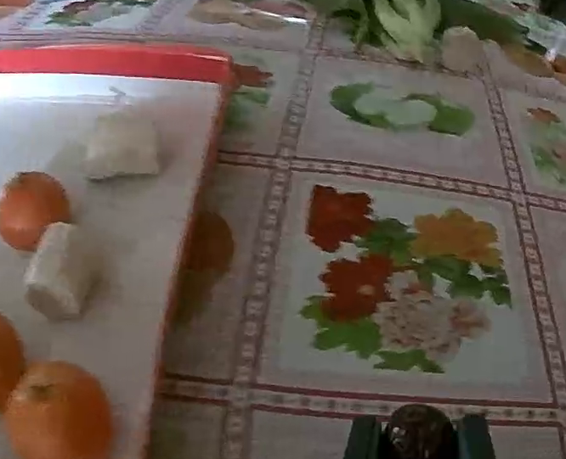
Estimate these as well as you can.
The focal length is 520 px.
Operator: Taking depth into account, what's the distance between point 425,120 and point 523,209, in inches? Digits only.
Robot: 3.1
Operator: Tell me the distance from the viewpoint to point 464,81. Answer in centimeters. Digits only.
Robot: 32.6
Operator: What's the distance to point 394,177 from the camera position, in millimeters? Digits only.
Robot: 253
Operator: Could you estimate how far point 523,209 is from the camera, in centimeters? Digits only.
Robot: 24.4
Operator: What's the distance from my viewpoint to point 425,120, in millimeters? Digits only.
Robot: 288
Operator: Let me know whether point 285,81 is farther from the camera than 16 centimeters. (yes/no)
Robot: yes
